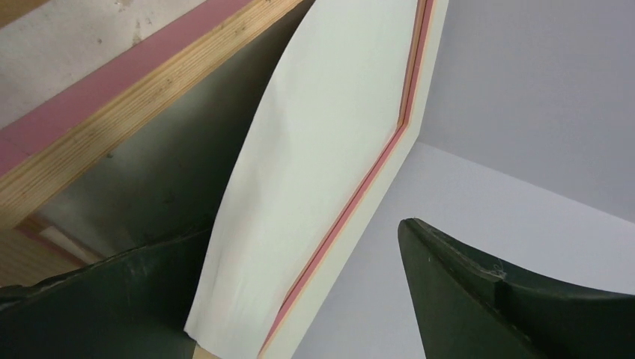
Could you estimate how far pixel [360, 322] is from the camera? 64.6 centimeters or so.
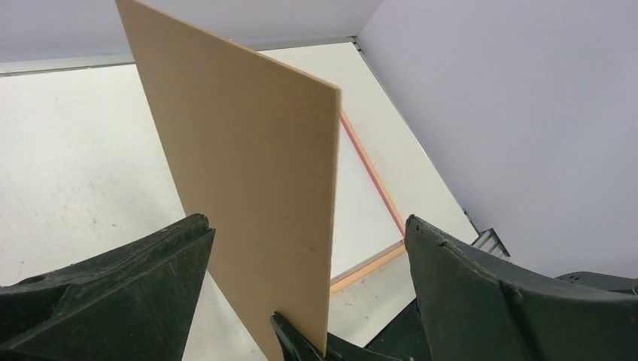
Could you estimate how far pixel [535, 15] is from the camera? 70.9 centimeters or so.
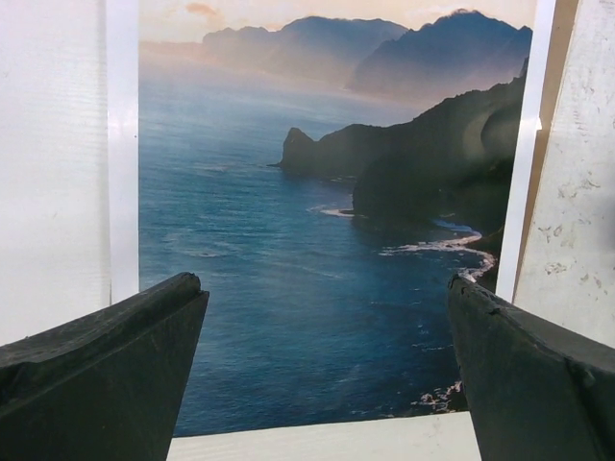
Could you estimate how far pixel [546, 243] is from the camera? 33.3 centimeters or so.
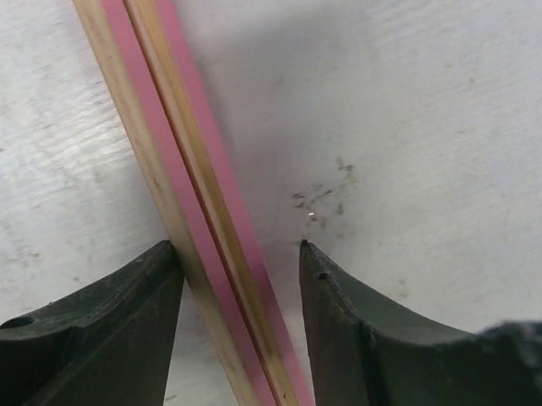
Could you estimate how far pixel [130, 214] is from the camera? 14.4 centimeters or so.
